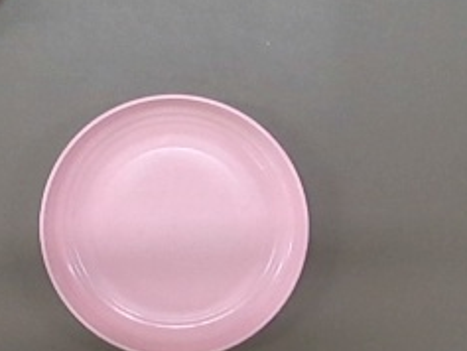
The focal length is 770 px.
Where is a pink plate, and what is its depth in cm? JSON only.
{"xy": [174, 213], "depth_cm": 58.2}
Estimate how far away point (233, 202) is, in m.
0.578
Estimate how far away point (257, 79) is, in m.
0.571
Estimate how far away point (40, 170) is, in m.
0.582
